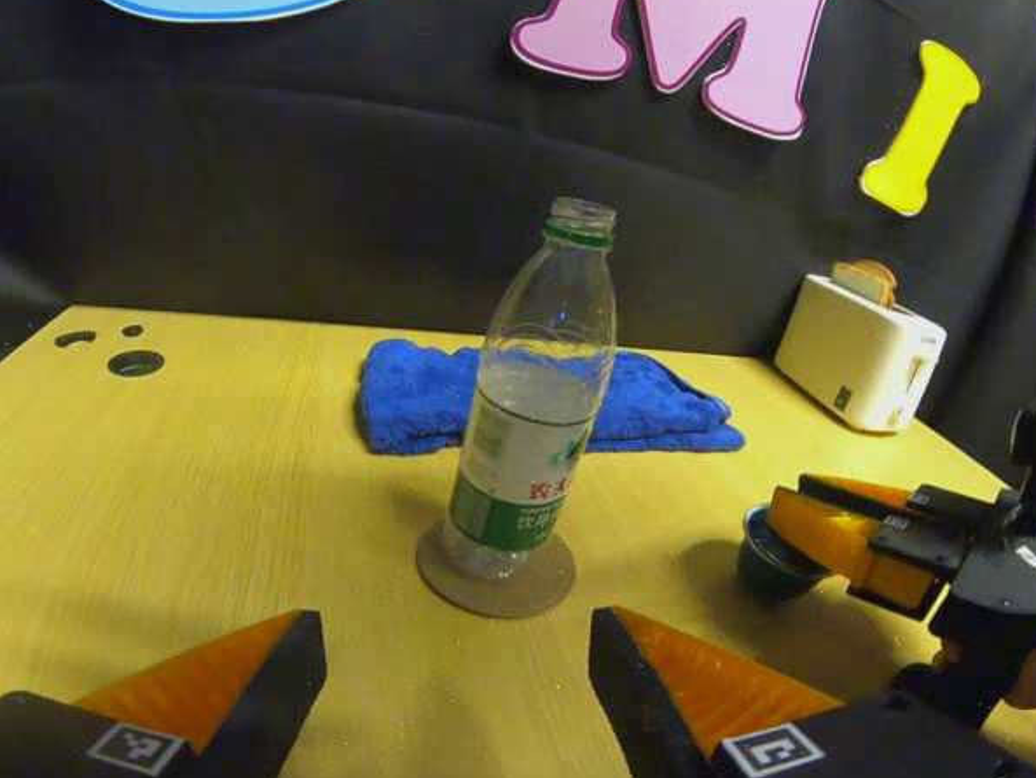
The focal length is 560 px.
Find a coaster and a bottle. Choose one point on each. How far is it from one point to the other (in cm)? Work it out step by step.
Coaster: at (526, 593), depth ~ 31.4 cm
Bottle: at (551, 340), depth ~ 24.5 cm
Gap across the image ~ 17.1 cm
Depth gap = 31.4 - 24.5 = 6.9 cm
Total distance = sqrt(gap across the image**2 + depth gap**2) = sqrt(17.1**2 + 6.9**2) = 18.4 cm
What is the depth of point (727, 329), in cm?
67.4
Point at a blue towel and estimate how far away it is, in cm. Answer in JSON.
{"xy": [418, 383], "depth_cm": 46.6}
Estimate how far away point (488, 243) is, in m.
0.56
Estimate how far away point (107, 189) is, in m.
0.45
